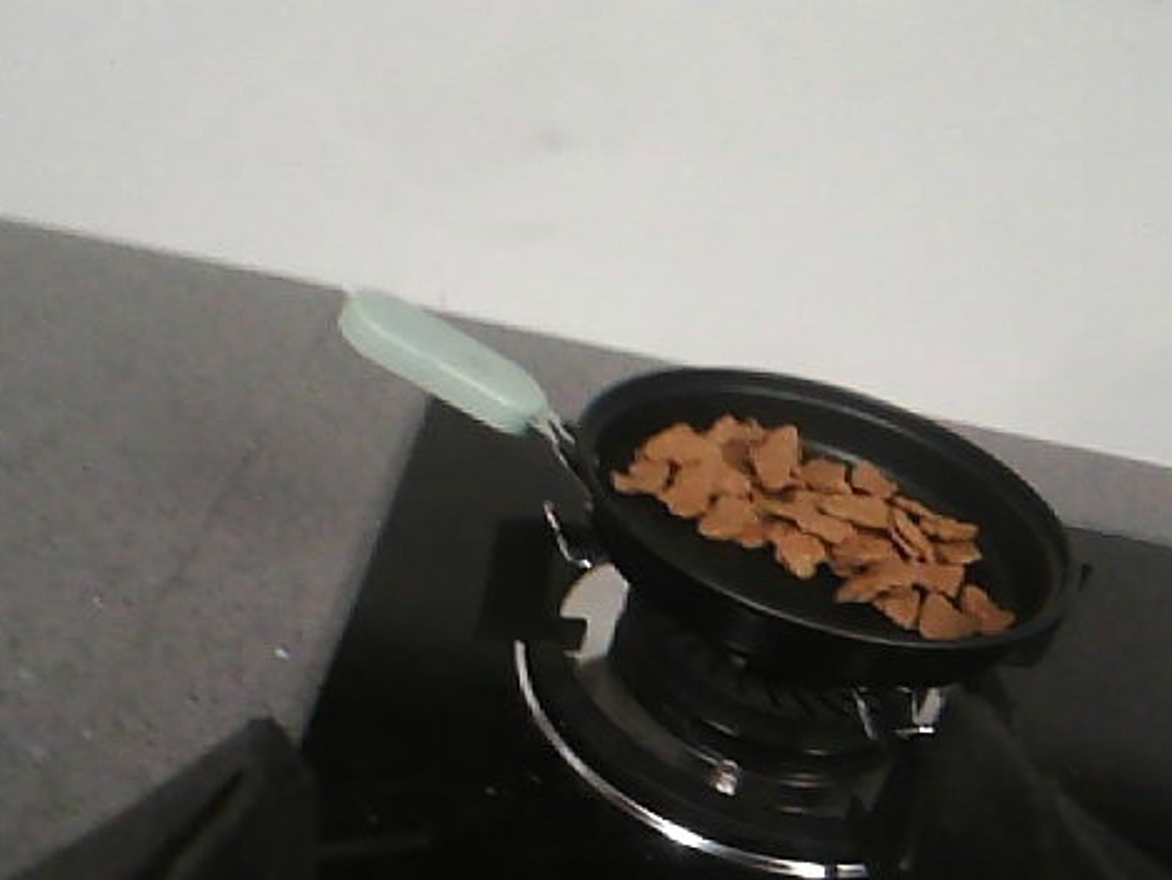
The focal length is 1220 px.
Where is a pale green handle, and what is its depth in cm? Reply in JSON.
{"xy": [383, 326], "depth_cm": 34.8}
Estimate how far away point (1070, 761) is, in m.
0.450
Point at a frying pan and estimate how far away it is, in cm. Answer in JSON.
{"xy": [778, 618], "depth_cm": 32.5}
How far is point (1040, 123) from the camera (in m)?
0.594
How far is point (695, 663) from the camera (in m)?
0.388
